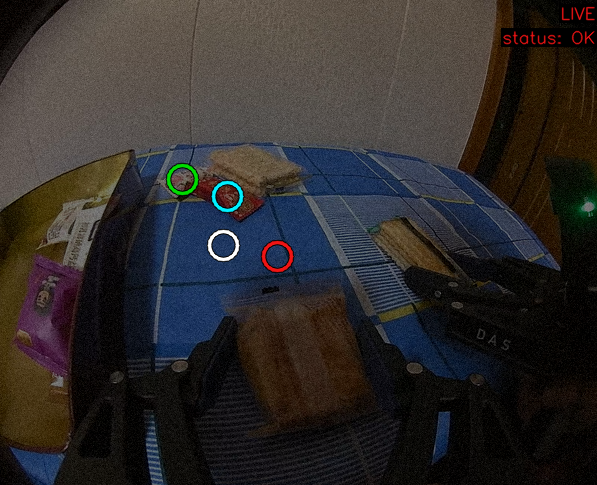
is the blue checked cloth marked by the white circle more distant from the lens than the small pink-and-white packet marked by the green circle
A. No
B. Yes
A. No

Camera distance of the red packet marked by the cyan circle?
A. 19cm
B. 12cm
A. 19cm

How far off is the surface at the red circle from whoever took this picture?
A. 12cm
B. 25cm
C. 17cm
C. 17cm

